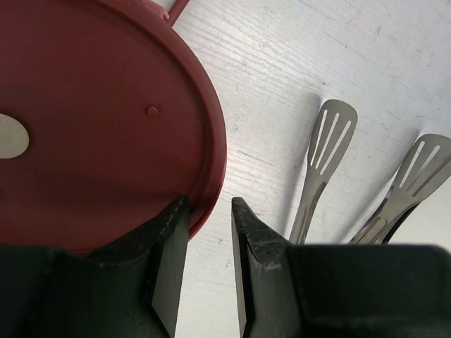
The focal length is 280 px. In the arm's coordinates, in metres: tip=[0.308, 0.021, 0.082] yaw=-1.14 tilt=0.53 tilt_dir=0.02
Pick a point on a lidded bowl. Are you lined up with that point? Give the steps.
Lidded bowl: pixel (106, 105)
Spot straight below the gripper: (209, 201)
Error right in the picture ≈ -0.045 m
Error up in the picture ≈ 0.053 m
Picture right, in the arm's axes = (cos(yaw), sin(yaw)) = (cos(-1.14), sin(-1.14)) = (0.418, -0.909)
Picture up, in the arm's axes = (-sin(yaw), cos(yaw)) = (0.909, 0.418)
Move = error right * picture right + error up * picture up = -0.045 * (0.418, -0.909) + 0.053 * (0.909, 0.418) = (0.029, 0.063) m
New position = tip + move = (0.308, 0.021) + (0.029, 0.063) = (0.337, 0.084) m
Distance to move = sqrt(0.029^2 + 0.063^2) = 0.069 m
Lined up (within 0.02 m)? 0.069 >= 0.02, so no
